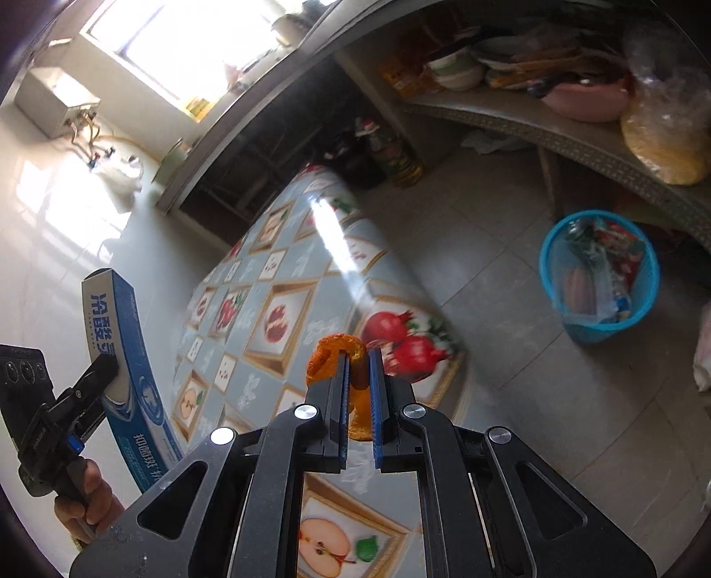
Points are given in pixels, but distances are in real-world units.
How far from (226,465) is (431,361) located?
0.189 metres

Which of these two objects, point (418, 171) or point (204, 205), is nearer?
point (418, 171)

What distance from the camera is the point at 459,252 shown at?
0.827m

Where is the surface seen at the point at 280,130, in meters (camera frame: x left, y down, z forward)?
(0.441, -0.856, 1.220)

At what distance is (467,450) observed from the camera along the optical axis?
0.225ft

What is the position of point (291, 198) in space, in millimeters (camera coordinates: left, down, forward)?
(169, -219, 595)

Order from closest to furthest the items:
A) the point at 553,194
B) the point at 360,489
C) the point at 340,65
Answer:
the point at 360,489
the point at 553,194
the point at 340,65

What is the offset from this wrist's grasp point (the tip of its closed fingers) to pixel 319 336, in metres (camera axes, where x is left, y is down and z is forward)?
(0.051, 0.013, 0.175)

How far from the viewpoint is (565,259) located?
440 mm

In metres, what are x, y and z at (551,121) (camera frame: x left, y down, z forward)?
(-0.374, -0.341, 0.368)

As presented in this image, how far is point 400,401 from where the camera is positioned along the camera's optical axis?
0.288ft

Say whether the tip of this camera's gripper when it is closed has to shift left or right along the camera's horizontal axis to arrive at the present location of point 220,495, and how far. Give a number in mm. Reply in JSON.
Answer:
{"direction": "left", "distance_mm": 35}

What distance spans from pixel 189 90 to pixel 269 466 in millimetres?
1931

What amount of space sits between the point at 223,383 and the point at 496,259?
0.749 m

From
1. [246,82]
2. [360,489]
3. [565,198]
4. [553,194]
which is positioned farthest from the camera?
[246,82]

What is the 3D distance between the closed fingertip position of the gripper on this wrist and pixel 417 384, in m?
0.095

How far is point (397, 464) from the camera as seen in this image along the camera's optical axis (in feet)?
0.218

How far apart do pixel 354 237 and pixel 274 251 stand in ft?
0.703

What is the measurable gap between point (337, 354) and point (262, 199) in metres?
1.717

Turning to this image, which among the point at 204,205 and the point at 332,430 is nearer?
the point at 332,430

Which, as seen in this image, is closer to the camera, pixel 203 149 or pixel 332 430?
pixel 332 430

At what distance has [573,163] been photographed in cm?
64.7

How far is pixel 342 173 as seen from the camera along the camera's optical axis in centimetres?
120.2

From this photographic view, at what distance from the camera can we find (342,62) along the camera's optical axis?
2.449 feet

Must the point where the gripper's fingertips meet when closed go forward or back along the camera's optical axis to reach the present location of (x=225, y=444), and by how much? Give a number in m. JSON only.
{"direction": "back", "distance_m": 0.070}

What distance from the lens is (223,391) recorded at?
388 millimetres

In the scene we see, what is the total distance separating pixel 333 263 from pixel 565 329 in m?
0.542
